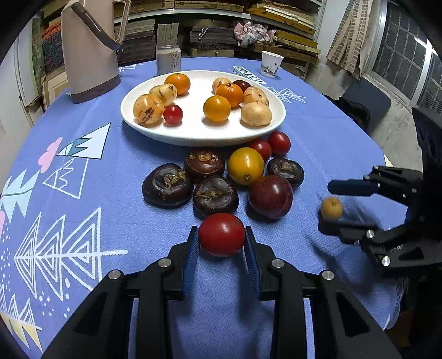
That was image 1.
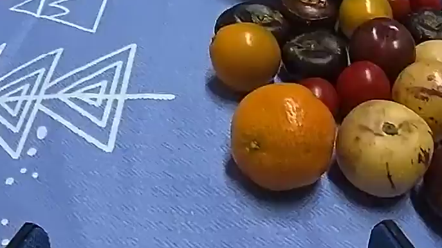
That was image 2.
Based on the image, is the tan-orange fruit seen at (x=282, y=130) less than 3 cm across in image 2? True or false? False.
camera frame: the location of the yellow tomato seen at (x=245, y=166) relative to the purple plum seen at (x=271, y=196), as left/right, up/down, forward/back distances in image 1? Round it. Left 2 cm; up 3 cm; forward 2 cm.
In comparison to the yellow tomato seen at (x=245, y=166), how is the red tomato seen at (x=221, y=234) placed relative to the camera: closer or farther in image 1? Closer.
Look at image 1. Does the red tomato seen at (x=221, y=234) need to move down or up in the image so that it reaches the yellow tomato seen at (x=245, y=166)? Up.
